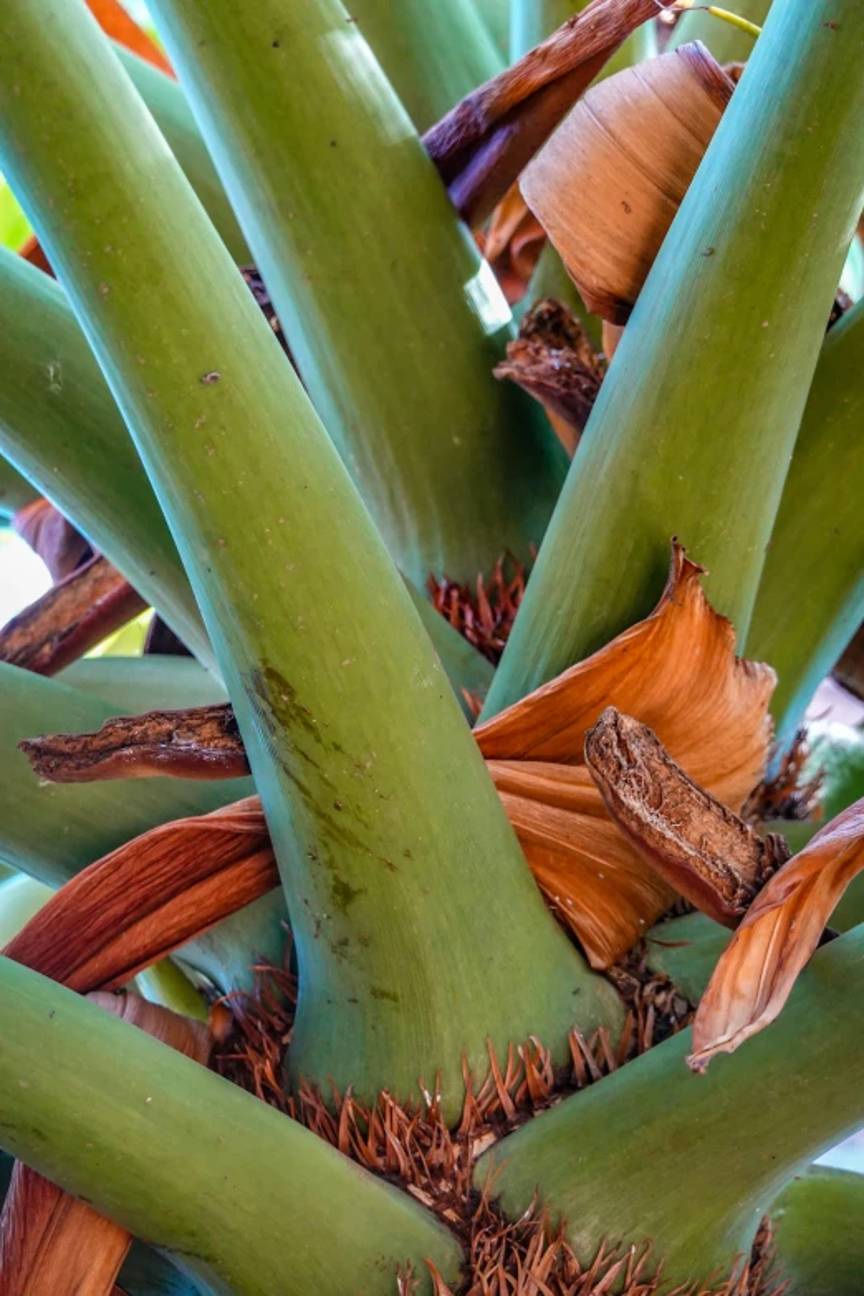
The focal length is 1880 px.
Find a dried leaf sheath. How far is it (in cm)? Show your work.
Position in the image: (146, 748)
Endpoints: (28, 758), (240, 740)
Apparent span = sqrt((240 - 28)^2 + (758 - 740)^2) = 213 px
Physical span: about 8.2 cm
Distance from the camera = focal length * physical span / apparent span = 1880 * 8.2 / 213 = 72.4 cm
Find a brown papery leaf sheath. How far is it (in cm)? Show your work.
Position in the image: (561, 783)
Endpoints: (537, 878), (725, 624)
Apparent span = sqrt((725 - 537)^2 + (878 - 624)^2) = 316 px
Physical span: about 12.5 cm
Distance from the camera = focal length * physical span / apparent span = 1880 * 12.5 / 316 = 74.4 cm
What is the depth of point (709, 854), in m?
0.688
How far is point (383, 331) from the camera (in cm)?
85.9
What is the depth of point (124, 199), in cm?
66.3
